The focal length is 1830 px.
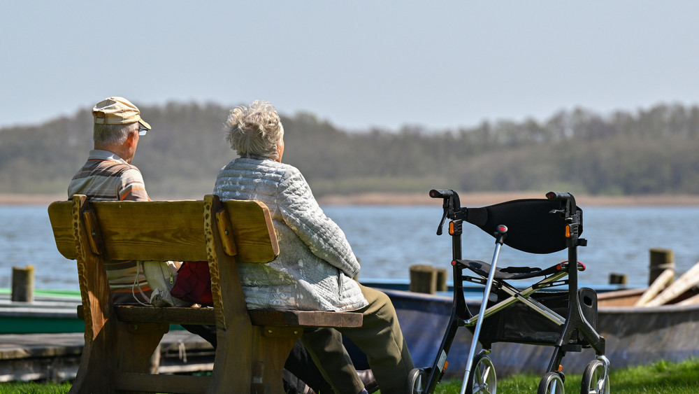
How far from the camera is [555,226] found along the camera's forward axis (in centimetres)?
934

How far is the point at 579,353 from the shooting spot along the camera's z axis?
16875 mm

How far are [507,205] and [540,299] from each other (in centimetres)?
60

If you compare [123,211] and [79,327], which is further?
[79,327]

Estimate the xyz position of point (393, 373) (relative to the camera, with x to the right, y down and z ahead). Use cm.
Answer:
(22, 89, 922)

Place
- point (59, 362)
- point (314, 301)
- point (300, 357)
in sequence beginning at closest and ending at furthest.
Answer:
point (314, 301), point (300, 357), point (59, 362)

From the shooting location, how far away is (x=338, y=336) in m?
9.41

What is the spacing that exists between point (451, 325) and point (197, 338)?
8.85 m

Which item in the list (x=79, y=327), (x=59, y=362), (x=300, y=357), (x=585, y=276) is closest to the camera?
(x=300, y=357)

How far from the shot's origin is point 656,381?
45.8 feet

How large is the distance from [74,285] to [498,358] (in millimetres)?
41992

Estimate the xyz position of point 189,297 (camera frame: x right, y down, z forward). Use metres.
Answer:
(-0.77, 0.48, 8.84)

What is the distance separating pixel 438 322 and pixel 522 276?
6.54 metres

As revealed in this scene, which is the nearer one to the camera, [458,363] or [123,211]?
[123,211]

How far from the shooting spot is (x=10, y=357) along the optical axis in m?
15.1

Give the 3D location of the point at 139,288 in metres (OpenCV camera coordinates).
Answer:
(-1.06, 0.46, 9.21)

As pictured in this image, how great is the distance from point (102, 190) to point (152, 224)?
0.65m

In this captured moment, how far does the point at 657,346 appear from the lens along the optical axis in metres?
17.4

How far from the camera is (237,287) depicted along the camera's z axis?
832cm

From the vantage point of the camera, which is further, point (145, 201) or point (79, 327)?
point (79, 327)

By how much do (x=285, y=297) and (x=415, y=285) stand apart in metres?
13.8

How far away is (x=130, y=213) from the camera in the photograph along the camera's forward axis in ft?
28.2

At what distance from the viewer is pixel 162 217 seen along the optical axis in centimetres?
844
